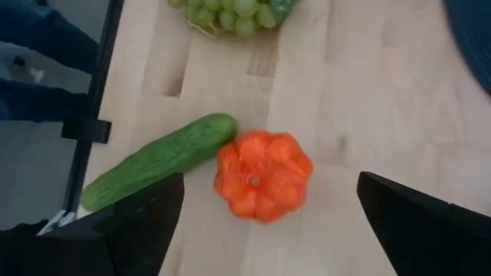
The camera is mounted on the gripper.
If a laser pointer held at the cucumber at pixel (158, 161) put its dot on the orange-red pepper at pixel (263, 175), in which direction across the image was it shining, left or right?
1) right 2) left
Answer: 1
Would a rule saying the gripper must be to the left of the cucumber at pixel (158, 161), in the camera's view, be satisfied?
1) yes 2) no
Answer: 2
